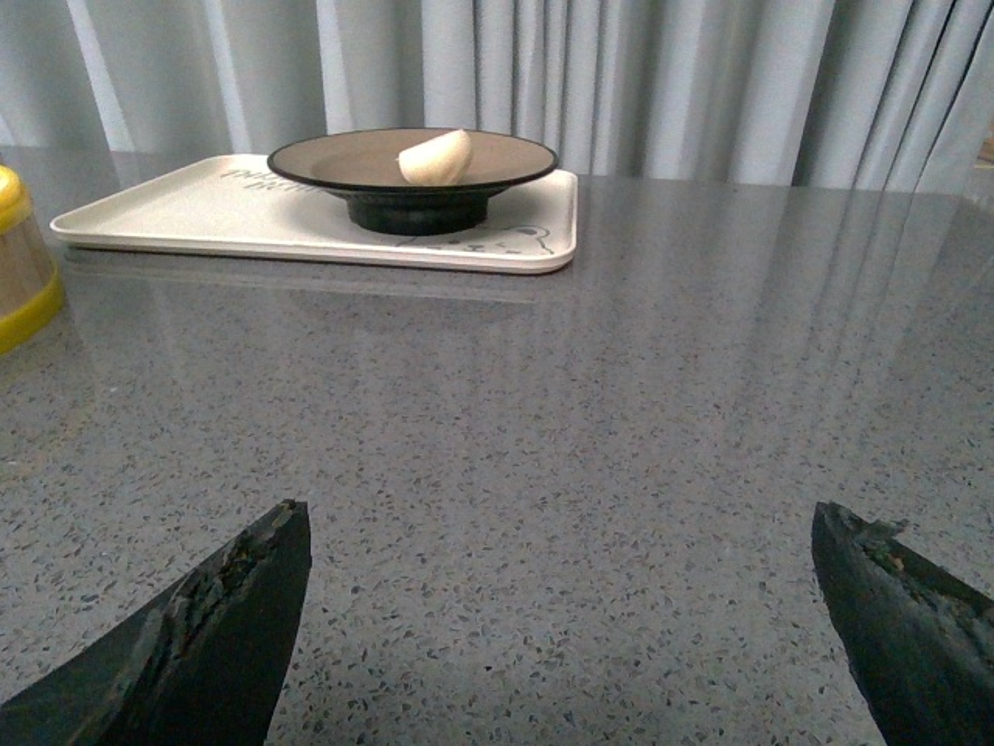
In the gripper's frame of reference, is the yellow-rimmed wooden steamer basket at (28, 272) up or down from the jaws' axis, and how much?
4.3 cm down

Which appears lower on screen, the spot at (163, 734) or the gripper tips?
the spot at (163, 734)

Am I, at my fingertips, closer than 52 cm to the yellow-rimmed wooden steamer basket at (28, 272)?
yep

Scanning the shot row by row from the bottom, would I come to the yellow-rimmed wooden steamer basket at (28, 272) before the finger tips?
nope

